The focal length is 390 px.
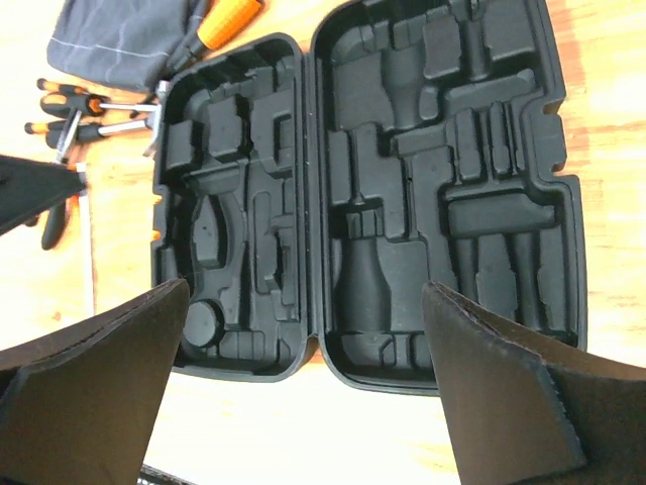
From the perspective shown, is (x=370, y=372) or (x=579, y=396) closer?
(x=579, y=396)

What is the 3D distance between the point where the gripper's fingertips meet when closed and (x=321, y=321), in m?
0.100

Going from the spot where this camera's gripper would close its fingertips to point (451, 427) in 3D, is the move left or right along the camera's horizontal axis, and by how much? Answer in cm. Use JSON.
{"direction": "right", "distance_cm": 4.7}

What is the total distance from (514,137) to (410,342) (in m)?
0.131

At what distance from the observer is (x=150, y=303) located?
120 millimetres

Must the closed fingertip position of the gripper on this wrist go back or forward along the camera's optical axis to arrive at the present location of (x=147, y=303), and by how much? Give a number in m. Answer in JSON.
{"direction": "back", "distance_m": 0.031}

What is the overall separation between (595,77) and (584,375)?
22.8cm

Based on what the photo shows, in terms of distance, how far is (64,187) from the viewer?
0.711 ft

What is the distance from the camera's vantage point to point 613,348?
20.1 centimetres

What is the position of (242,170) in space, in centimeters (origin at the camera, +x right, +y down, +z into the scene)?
(-6.2, -5.6, 31.7)

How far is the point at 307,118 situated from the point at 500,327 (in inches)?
8.35

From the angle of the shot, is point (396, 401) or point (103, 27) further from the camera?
point (103, 27)

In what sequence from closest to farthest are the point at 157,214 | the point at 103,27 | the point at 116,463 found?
1. the point at 116,463
2. the point at 157,214
3. the point at 103,27

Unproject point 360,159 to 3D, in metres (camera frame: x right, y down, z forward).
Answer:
(0.026, -0.052, 0.255)

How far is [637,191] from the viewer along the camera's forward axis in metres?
0.205

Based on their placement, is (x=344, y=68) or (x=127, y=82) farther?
(x=127, y=82)

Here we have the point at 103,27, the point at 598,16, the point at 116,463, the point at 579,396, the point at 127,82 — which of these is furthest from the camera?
the point at 103,27

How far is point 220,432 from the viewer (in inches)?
12.09

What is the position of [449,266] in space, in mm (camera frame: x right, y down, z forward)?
(73, 15, 219)

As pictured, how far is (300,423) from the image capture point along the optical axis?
276mm

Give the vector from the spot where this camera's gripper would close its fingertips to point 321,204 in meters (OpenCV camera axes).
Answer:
(0.007, -0.042, 0.108)

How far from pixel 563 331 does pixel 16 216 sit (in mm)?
282

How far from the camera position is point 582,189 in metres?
0.217

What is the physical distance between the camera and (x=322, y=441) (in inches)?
10.48

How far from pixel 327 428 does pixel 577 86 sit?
0.866ft

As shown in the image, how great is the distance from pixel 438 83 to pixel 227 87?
18.9cm

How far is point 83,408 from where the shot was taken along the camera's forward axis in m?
0.086
